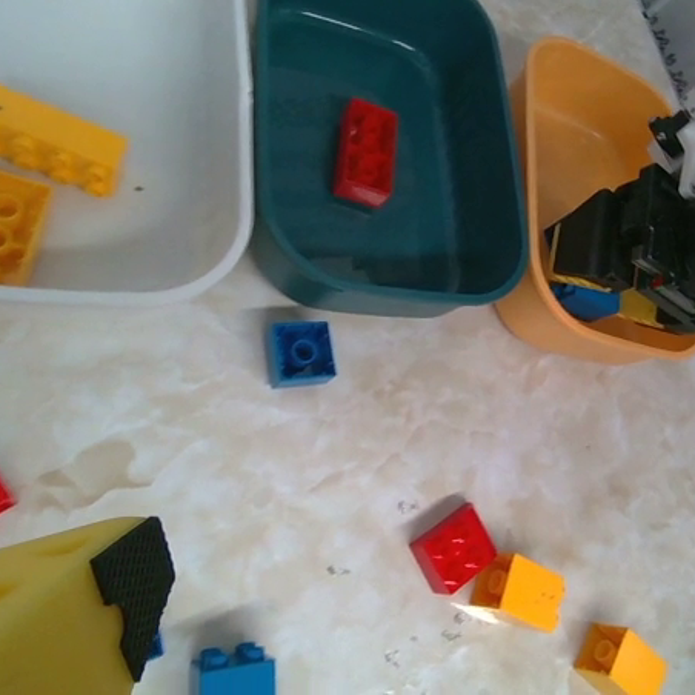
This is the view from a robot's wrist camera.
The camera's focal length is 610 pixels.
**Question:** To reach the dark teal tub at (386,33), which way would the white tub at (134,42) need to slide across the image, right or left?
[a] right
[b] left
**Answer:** a

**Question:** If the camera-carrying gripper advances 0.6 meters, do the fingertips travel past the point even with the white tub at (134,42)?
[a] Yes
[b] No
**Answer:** a

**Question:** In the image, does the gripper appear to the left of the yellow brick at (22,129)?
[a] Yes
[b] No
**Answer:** b

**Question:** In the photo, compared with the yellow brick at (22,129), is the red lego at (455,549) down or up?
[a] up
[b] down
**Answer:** b

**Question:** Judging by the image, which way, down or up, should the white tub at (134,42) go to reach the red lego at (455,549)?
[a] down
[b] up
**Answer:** a

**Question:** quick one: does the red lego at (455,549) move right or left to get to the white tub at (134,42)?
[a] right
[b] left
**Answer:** b

